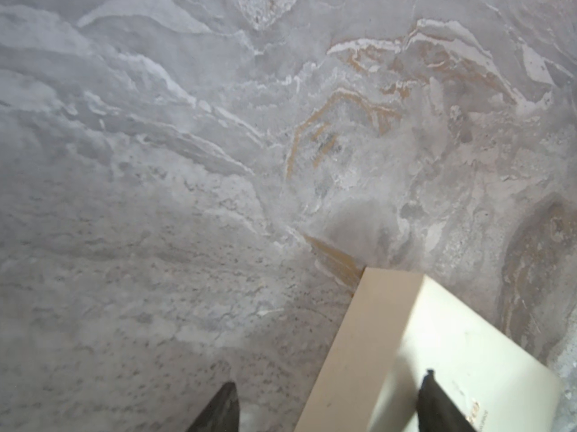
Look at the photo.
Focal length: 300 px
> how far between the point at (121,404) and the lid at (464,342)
Around 10.9cm, point to point.
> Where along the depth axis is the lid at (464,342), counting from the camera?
9.5cm from the camera.
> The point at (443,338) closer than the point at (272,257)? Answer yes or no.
yes
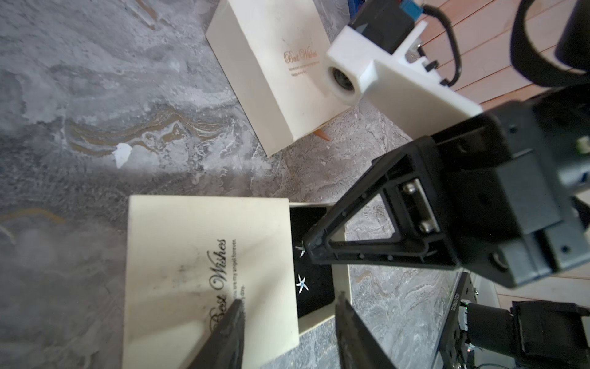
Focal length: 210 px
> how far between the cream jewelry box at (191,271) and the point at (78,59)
Around 11.5cm, point to point.
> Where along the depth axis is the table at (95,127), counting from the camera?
10.3cm from the camera.
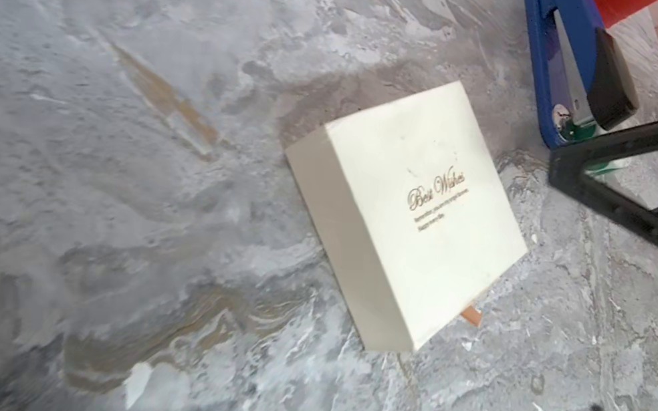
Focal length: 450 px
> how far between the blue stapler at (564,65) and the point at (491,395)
Around 23.5cm, point to point.
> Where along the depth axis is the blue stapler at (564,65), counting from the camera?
32.2cm from the camera.
